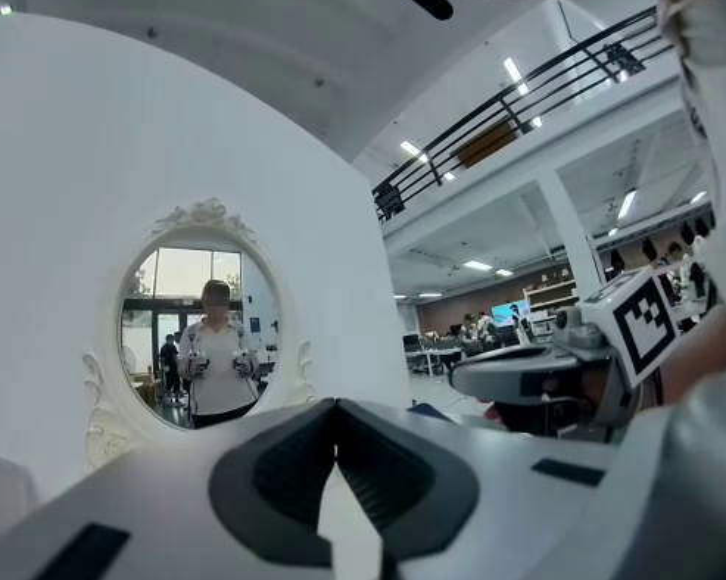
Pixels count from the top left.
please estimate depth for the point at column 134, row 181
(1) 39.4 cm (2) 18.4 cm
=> 1
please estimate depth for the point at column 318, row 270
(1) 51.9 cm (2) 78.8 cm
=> 2
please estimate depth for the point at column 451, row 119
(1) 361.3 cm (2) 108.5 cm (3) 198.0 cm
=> 1
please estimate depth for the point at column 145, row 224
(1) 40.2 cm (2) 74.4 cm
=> 1
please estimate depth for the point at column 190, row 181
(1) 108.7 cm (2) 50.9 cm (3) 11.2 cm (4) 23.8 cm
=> 2
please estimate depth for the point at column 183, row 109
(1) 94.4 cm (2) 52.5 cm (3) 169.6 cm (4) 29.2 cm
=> 2
